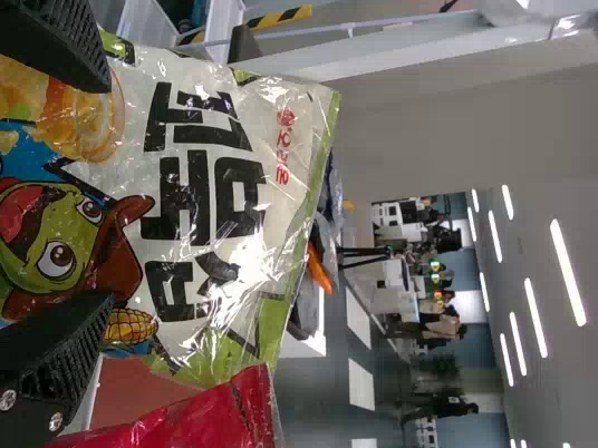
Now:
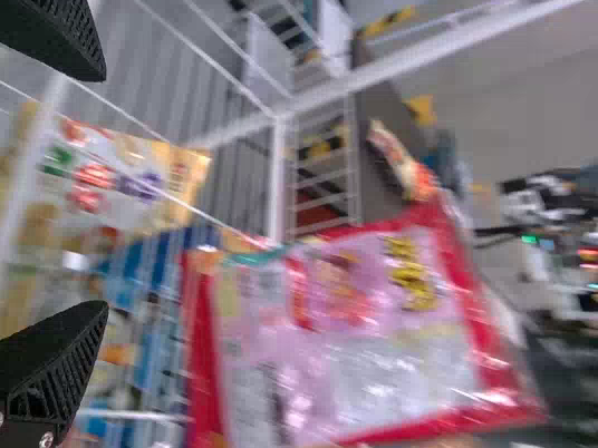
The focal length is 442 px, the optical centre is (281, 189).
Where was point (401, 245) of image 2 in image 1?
out of view
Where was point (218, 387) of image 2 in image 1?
out of view
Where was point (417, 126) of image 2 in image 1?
hidden
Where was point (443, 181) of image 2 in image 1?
[320, 202]
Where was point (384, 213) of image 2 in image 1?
hidden
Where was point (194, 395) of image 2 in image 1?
out of view
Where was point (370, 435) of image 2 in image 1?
out of view
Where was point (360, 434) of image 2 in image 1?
out of view
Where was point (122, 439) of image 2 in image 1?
out of view
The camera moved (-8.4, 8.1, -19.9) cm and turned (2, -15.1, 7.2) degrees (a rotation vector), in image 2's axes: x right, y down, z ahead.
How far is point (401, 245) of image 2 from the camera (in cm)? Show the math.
Same point in image 1: out of view, so can't triangulate
Depth ~ 34.5 cm
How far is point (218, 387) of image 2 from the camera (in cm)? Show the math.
Same point in image 1: out of view, so can't triangulate
Depth ~ 31.0 cm
